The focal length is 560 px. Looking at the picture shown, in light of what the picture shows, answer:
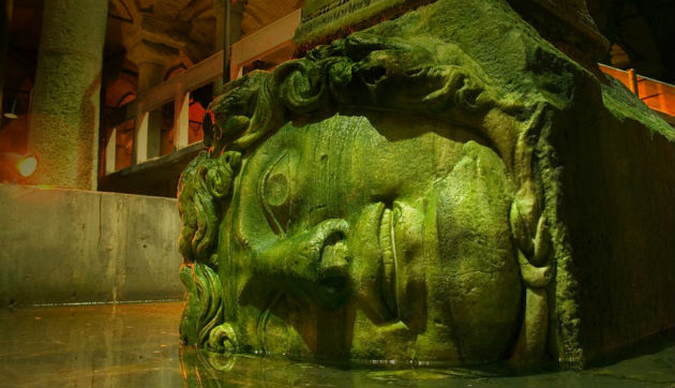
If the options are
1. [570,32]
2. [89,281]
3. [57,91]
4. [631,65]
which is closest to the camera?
[570,32]

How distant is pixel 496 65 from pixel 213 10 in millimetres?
9725

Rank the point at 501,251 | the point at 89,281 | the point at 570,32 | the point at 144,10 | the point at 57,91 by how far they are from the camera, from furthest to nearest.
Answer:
the point at 144,10
the point at 57,91
the point at 89,281
the point at 570,32
the point at 501,251

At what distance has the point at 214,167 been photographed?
2254mm

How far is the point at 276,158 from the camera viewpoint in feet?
6.98

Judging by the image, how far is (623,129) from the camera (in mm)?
2088

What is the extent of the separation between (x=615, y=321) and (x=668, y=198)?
0.89m

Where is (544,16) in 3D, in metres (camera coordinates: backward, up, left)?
(-2.27, 0.72, -0.84)

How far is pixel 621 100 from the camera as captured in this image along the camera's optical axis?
263cm

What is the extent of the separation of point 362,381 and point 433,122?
2.75 feet

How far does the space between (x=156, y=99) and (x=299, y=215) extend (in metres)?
7.91

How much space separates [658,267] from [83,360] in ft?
7.30

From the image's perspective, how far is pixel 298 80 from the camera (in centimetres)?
206

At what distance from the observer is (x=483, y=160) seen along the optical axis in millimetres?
1711

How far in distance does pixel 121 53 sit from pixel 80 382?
12.9 metres

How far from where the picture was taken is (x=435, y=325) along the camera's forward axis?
1.66 meters

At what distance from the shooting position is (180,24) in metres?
10.5

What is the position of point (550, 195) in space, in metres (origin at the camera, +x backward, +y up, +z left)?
(-1.65, 0.00, -0.63)

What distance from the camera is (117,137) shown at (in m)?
10.9

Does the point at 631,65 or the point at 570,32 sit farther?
the point at 631,65

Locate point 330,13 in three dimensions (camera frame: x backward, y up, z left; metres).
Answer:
(-2.56, 0.83, 0.03)

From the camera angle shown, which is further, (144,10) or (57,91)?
(144,10)

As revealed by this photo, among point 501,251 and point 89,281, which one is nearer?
point 501,251
